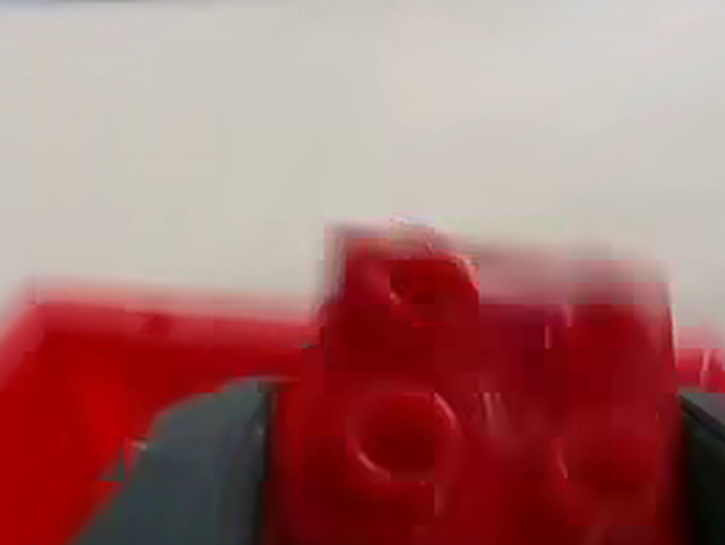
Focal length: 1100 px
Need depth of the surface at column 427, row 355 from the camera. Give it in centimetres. 9.5 centimeters.
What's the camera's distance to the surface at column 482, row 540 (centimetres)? 8.7 centimeters.
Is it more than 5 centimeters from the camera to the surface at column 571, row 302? Yes.
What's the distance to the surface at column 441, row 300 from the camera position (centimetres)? 9.8 centimeters.
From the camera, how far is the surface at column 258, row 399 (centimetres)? 9.2 centimeters.
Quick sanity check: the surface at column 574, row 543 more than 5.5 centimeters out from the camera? Yes.
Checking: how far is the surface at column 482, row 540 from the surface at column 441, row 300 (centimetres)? 2.2 centimeters.
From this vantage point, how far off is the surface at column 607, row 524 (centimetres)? 8.6 centimeters.
